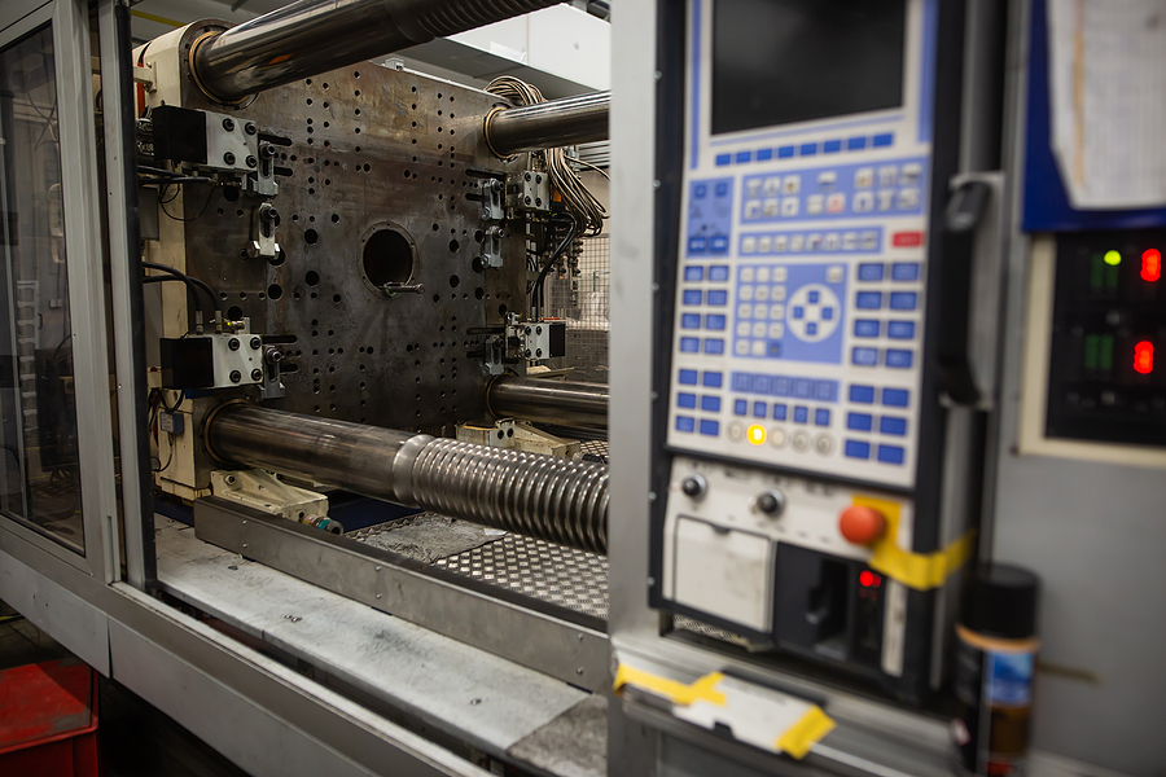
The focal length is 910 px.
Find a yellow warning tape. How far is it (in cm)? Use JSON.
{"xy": [908, 560], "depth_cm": 80.1}
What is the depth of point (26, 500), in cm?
191.9
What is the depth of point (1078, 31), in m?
0.733
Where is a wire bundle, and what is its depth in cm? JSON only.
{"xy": [555, 159], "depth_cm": 249.1}
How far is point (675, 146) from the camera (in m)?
0.924
